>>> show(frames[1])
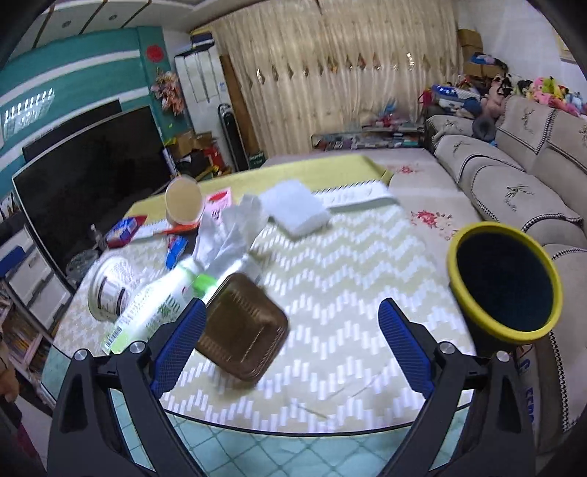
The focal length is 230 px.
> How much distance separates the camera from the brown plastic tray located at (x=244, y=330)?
6.2 inches
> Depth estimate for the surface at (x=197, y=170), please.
78.3 inches
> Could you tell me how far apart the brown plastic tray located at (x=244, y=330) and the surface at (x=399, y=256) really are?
6.9 inches
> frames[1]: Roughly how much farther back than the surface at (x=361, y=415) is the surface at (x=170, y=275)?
4.0 inches
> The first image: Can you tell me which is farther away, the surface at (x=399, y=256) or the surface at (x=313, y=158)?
The surface at (x=313, y=158)
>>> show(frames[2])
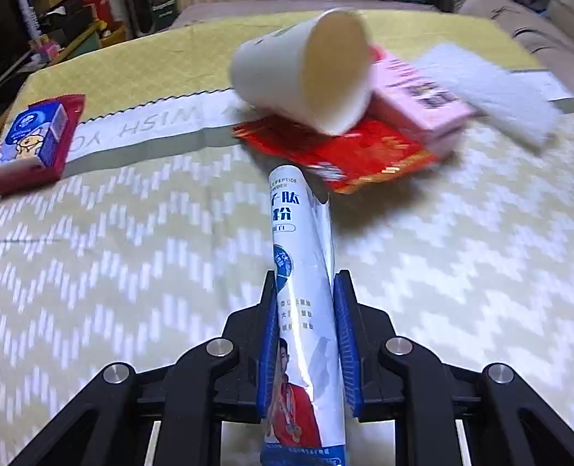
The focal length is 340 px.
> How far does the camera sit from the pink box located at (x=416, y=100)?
6.5 inches
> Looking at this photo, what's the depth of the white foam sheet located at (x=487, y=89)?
8.1 inches
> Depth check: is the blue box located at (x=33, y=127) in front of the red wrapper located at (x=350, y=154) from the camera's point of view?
No
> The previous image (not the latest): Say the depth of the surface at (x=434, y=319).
6.2 inches
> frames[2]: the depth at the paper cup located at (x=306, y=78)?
5.9 inches
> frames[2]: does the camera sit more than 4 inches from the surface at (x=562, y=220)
Yes
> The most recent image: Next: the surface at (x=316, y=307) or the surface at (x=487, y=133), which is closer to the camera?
The surface at (x=316, y=307)
